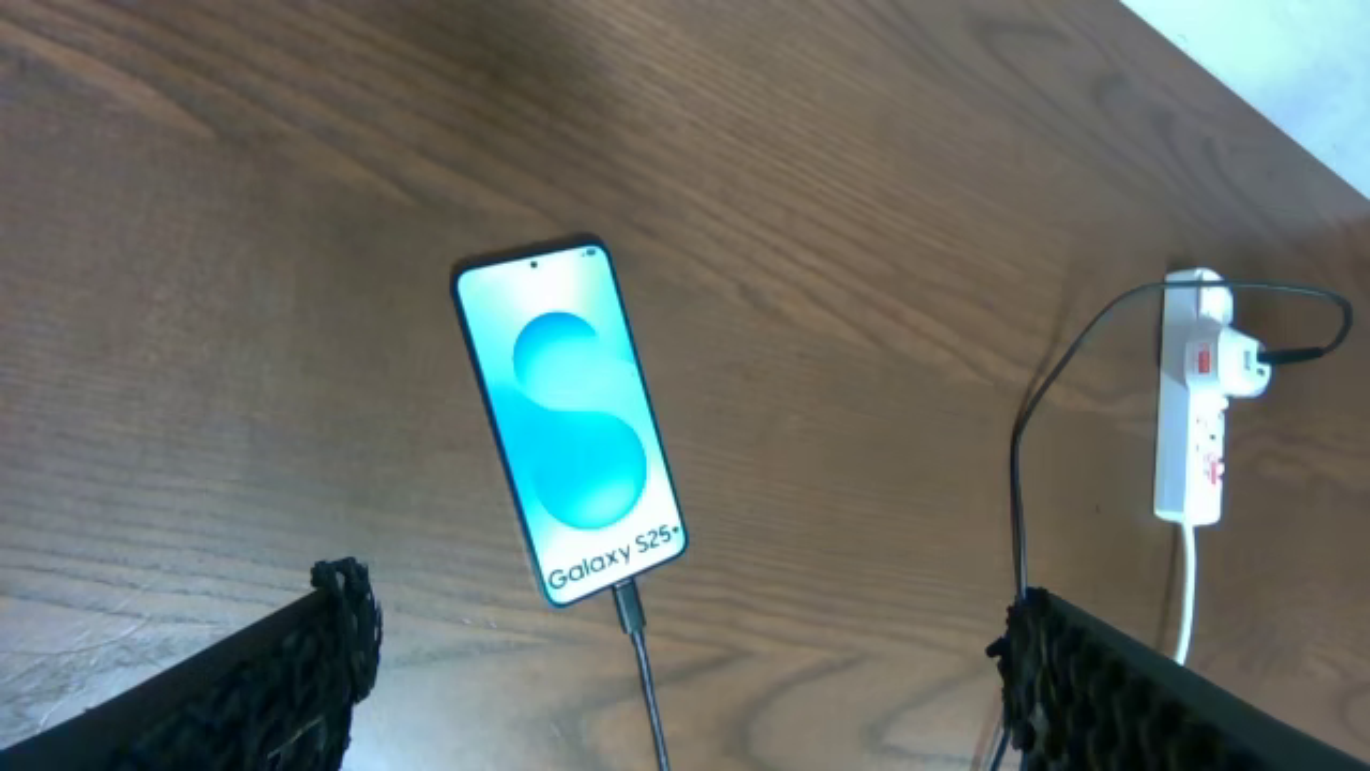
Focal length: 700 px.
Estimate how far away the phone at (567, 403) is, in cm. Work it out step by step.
True size ≈ 16.1 cm
Edge pixels: (523, 246), (618, 581)
Apparent size = √((618 - 523)² + (581 - 246)²) = 348 px
Depth = focal length × true size / apparent size = 700 × 16.1 / 348 = 32.4 cm
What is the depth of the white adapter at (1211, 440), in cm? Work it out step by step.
True size ≈ 18.8 cm
Edge pixels: (1208, 524), (1218, 289)
Apparent size = √((1218 - 1208)² + (524 - 289)²) = 235 px
Depth = focal length × true size / apparent size = 700 × 18.8 / 235 = 56.0 cm
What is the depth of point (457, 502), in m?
0.299
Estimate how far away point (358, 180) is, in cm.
28.8
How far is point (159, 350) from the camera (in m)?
0.253
